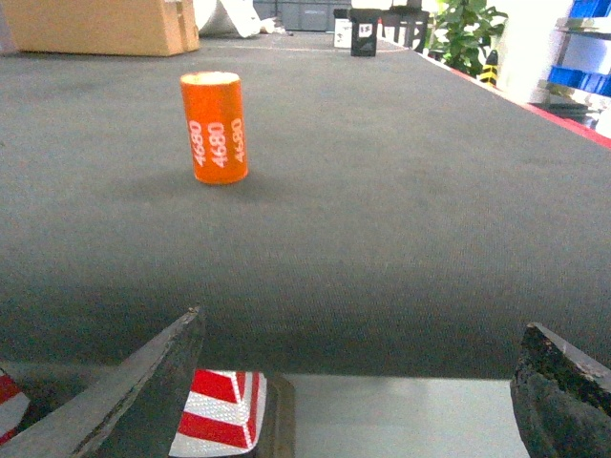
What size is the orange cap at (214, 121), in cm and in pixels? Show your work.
True size ≈ 8.7 cm
Opposite edges: (209, 72), (221, 183)
Size in pixels = √((221 − 209)² + (183 − 72)²) = 112 px
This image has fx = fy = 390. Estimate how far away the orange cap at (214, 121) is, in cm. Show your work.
Depth = focal length × true size / size in pixels = 390 × 8.7 / 112 = 30.3 cm
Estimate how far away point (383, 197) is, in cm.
30.8
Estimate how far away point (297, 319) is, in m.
0.222
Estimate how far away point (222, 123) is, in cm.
29.5
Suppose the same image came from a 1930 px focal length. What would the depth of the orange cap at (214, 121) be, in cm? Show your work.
Depth = focal length × true size / size in pixels = 1930 × 8.7 / 112 = 149.9 cm
